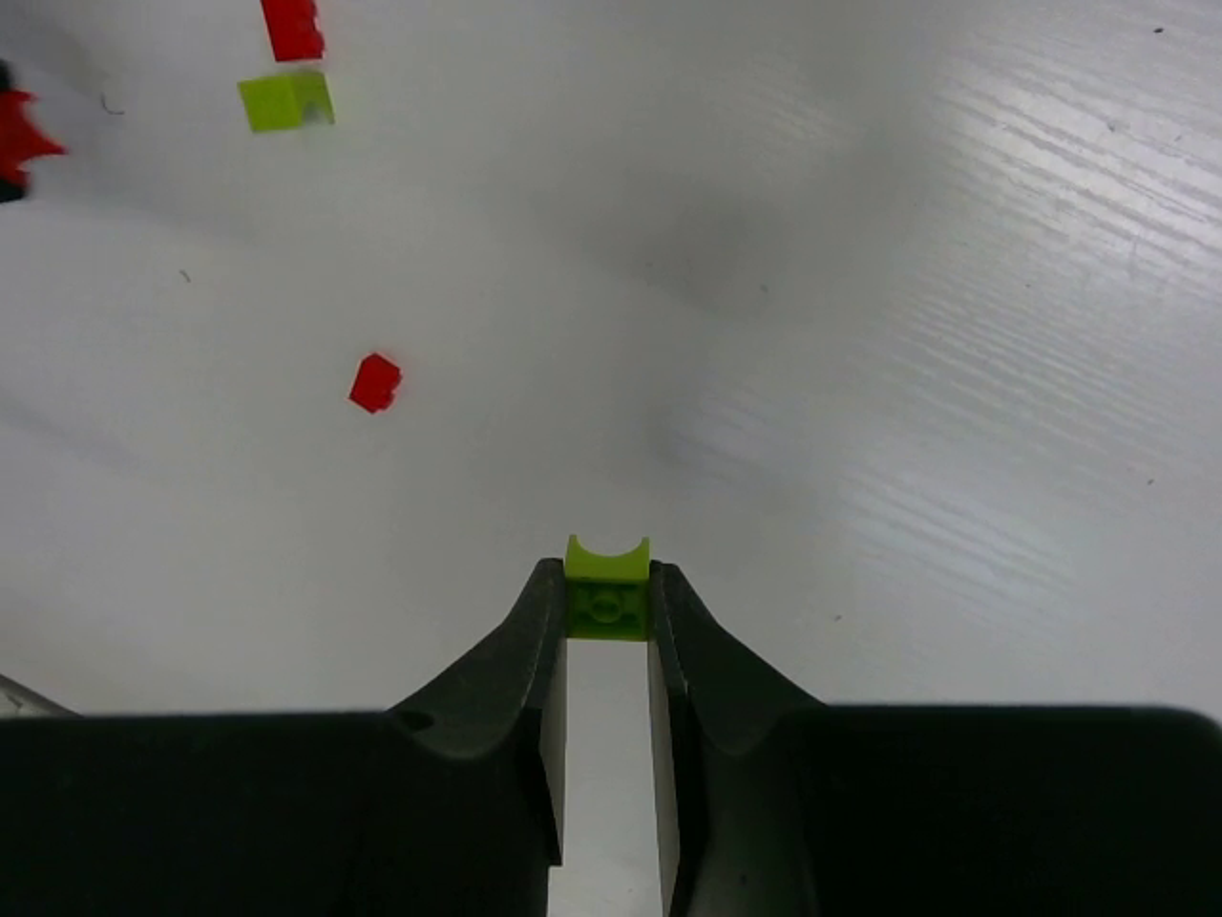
How long do you think the lime-green lego near (281,100) is?
A. 37 mm
B. 22 mm
B
Estimate how far from the lens the lime-green lego near (281,100) is.
A. 545 mm
B. 908 mm
C. 327 mm
D. 196 mm
D
How far back from the lens is the red lego near (379,377)?
A. 111 mm
B. 162 mm
C. 237 mm
C
